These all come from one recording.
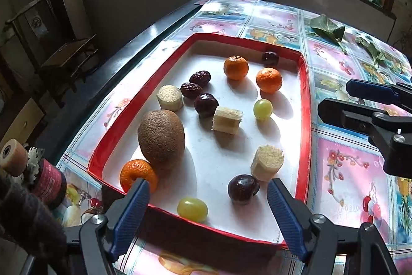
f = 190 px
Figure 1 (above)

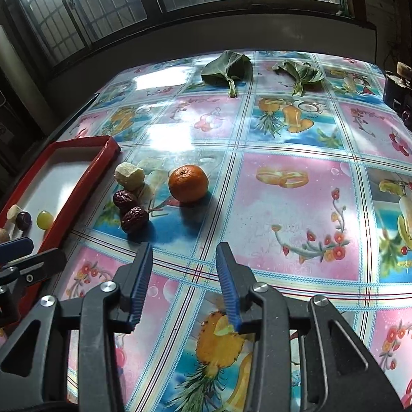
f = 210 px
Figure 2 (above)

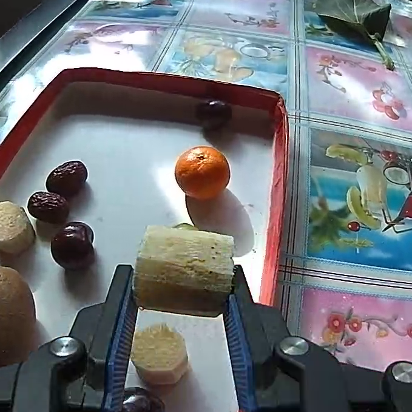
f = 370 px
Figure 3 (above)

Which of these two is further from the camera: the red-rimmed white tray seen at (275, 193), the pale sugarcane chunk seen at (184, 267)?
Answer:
The red-rimmed white tray.
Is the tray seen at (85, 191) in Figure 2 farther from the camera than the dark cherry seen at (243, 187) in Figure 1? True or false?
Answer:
True.
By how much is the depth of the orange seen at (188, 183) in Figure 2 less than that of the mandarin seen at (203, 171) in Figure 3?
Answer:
2.2 inches.
